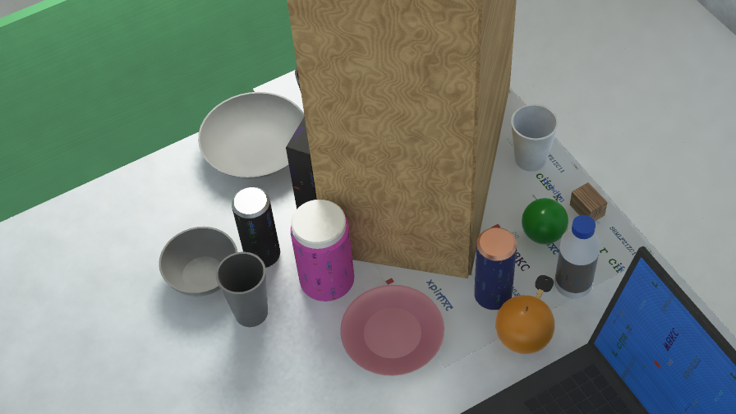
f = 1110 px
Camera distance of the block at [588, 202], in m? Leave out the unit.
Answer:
1.62
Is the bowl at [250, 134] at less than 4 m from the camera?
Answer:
yes
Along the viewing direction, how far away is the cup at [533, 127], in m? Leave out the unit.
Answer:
1.69
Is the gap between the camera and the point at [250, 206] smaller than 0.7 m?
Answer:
no
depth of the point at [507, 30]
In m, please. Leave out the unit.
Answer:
1.56
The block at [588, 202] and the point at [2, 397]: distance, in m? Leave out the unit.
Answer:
0.87
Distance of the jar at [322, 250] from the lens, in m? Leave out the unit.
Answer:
1.47
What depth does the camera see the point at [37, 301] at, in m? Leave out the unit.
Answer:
1.61
